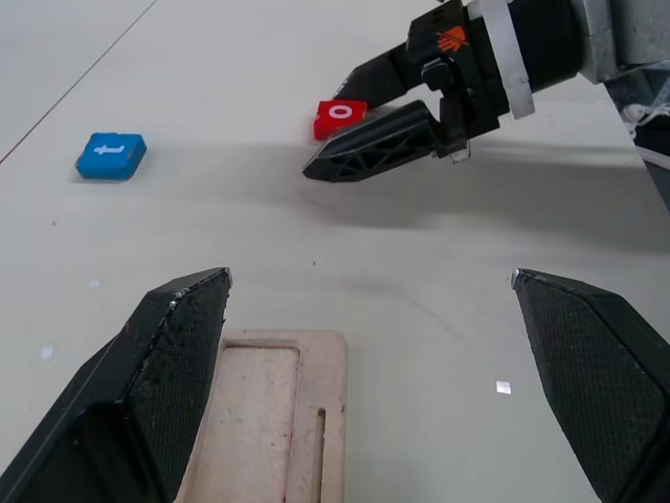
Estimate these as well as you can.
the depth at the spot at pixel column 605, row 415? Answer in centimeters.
6.8 centimeters
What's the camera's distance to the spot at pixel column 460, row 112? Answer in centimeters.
18.8 centimeters
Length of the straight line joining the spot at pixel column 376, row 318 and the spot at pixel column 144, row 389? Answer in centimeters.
12.7 centimeters
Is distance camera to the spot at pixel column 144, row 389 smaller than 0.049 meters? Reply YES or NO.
NO
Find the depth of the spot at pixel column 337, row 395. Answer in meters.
0.156 meters
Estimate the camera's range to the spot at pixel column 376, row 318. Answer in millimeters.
179 millimeters
